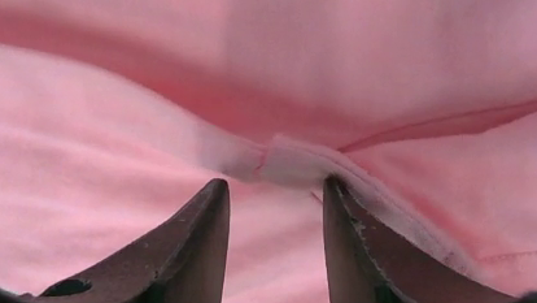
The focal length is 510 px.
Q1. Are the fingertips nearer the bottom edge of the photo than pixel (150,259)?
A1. No.

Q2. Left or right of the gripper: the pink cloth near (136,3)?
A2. Left, I think.

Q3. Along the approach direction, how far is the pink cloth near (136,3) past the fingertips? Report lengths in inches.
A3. Roughly 1.9 inches.

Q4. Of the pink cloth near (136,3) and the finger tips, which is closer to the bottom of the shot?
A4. The finger tips are nearer the bottom of the shot than the pink cloth near (136,3).

